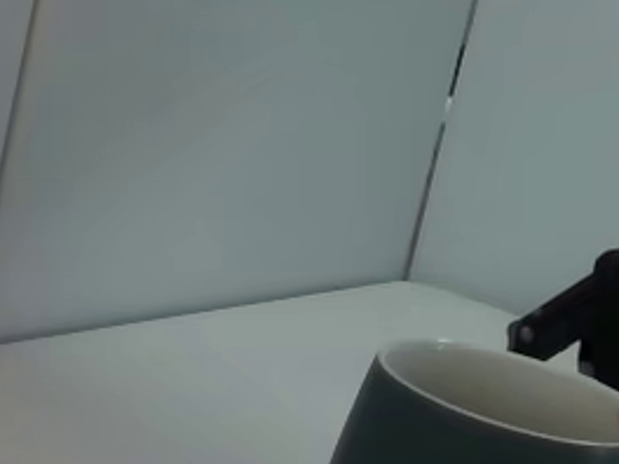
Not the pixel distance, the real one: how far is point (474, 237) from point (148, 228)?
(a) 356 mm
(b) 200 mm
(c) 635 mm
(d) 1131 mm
(a)

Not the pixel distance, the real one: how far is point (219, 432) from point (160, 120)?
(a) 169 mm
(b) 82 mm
(a)

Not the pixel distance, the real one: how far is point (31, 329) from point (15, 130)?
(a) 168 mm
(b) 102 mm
(b)

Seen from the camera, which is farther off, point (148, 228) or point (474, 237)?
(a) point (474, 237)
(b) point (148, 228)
(a)

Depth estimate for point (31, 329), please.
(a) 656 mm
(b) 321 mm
(a)

